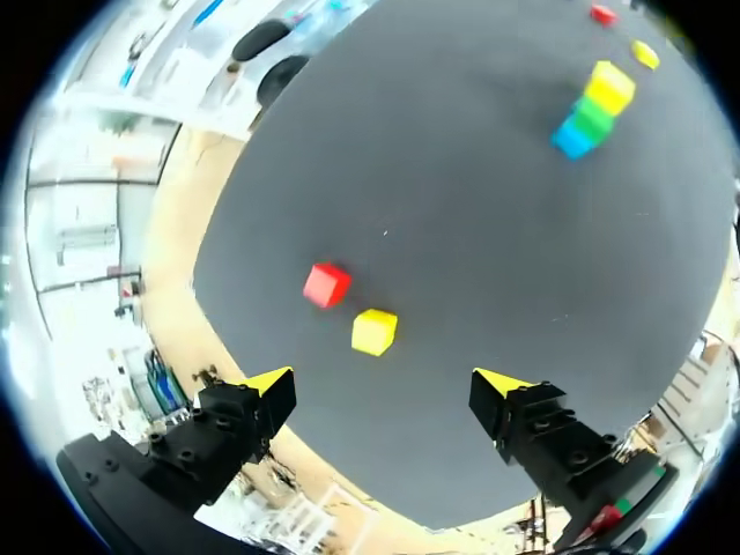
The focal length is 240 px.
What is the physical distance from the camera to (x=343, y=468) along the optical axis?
0.290 m

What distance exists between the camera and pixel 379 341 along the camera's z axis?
21.0cm

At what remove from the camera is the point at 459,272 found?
21.0cm

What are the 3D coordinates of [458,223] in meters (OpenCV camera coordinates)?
(0.069, -0.053, 0.205)

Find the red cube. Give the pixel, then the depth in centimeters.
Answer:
(326, 283), 22.3 centimeters

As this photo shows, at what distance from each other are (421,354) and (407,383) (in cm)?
3.8

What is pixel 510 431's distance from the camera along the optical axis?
0.059 m

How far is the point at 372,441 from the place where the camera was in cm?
26.4

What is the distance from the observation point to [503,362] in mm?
203

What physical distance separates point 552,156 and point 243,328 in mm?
438

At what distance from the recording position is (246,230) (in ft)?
0.964

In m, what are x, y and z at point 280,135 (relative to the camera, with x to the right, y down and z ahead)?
(-0.134, -0.195, 0.259)

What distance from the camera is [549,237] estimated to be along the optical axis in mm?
176

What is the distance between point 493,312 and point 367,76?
0.295 meters

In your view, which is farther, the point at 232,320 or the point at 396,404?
the point at 232,320

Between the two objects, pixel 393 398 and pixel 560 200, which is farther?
pixel 393 398

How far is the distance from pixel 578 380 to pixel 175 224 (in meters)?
2.711
